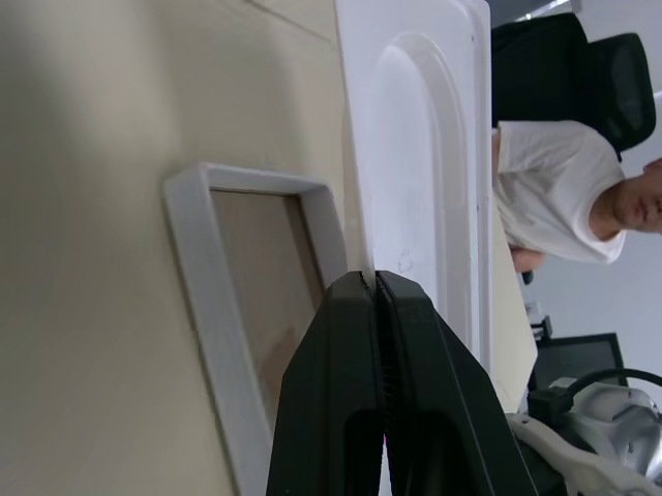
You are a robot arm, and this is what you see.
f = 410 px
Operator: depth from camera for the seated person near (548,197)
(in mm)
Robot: Measured from the camera, the seated person near (548,197) is 1017 mm away.
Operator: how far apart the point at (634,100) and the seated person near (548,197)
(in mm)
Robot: The distance of the point at (634,100) from the seated person near (548,197) is about 314 mm.
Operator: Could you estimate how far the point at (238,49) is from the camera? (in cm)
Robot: The z-distance from the camera to the point at (238,49) is 21.1 cm.
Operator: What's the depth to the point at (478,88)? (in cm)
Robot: Along the camera's viewing axis, the point at (478,88) is 18.3 cm out.
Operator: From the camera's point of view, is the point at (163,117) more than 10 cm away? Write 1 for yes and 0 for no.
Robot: 1
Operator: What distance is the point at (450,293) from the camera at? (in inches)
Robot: The camera is separated from the point at (450,293) by 6.8 in.
